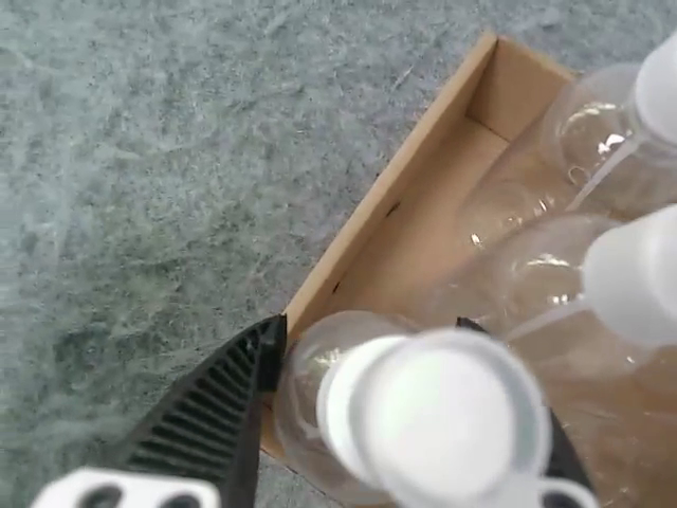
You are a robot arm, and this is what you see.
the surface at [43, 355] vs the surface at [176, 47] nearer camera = surface at [43, 355]
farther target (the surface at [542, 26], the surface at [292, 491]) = surface at [542, 26]
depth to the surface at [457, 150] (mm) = 253
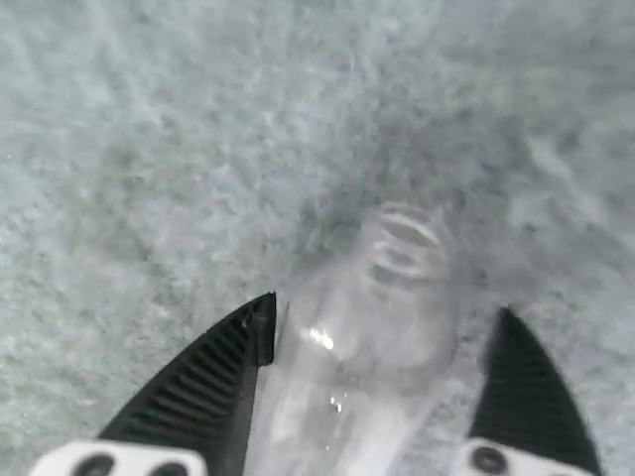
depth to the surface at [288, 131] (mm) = 109
